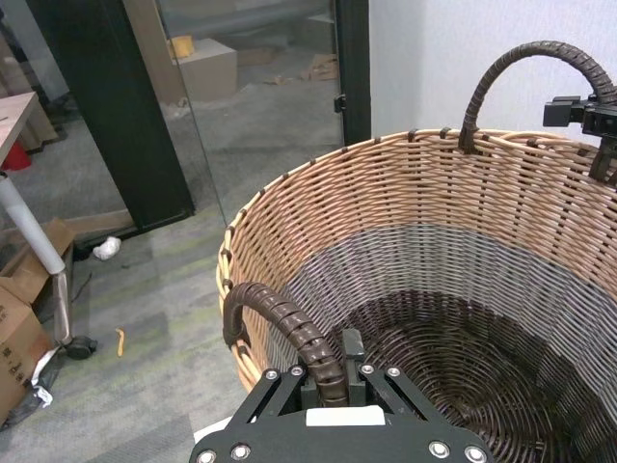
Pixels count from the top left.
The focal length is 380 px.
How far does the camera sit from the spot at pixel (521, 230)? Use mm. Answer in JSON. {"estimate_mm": 393}
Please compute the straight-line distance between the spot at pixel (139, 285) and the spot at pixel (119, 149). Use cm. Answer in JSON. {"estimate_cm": 58.2}
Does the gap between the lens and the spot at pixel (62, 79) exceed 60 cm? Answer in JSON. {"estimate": true}
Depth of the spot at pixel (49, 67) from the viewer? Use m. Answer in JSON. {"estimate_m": 1.419}
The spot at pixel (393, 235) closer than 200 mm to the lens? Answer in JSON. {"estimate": false}
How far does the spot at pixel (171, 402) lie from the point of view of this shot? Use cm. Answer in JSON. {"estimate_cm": 112.0}
